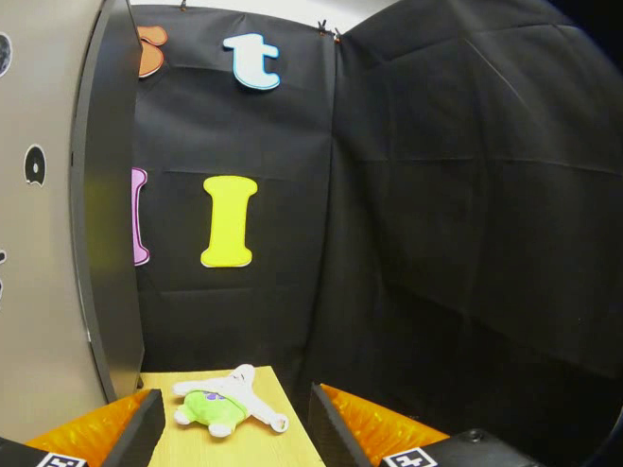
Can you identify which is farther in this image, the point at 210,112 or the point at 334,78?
the point at 334,78

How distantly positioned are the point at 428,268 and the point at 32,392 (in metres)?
0.753

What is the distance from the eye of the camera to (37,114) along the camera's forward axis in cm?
16.2

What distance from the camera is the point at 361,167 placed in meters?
0.915

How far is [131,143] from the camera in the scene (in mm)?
508

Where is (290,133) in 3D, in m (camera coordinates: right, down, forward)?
(-0.053, -0.367, 0.939)

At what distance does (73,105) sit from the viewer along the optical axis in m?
0.236

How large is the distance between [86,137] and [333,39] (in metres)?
1.118

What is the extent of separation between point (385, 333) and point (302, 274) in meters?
0.375

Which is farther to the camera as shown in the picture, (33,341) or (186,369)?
(186,369)

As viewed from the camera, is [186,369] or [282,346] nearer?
[186,369]

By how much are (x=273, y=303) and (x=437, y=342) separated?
1.871 ft

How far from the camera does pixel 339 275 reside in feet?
3.292

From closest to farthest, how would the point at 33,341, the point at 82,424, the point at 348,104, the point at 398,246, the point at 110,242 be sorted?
1. the point at 82,424
2. the point at 33,341
3. the point at 110,242
4. the point at 398,246
5. the point at 348,104

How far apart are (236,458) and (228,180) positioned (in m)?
0.809

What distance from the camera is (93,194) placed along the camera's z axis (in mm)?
298

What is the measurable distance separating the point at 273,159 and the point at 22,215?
2.661ft

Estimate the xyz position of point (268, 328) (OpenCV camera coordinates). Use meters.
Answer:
(-0.140, 0.379, 1.011)

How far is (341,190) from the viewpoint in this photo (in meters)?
0.997

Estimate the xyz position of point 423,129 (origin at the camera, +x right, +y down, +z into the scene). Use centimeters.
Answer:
(30.2, -30.0, 70.3)

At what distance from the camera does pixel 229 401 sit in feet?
1.664

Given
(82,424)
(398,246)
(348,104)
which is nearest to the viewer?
(82,424)

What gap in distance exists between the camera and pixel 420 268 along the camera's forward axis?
71.4 cm
